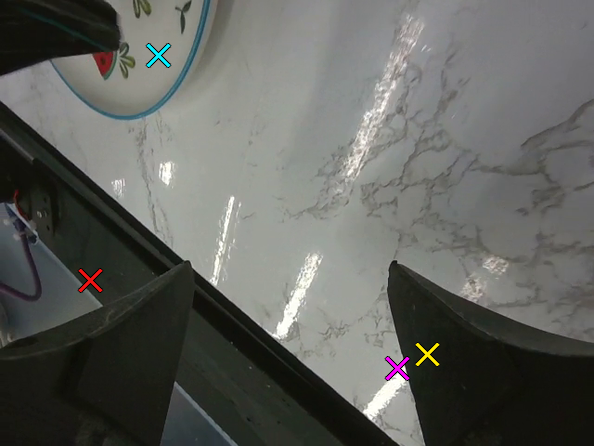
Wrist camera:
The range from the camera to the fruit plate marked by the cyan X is 9.1 in.
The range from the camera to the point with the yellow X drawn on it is 4.2 in.
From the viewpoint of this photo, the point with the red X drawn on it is 16.3 in away.
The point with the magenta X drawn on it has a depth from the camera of 8.2 in.
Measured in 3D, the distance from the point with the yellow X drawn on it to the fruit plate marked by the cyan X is 9.1 in.
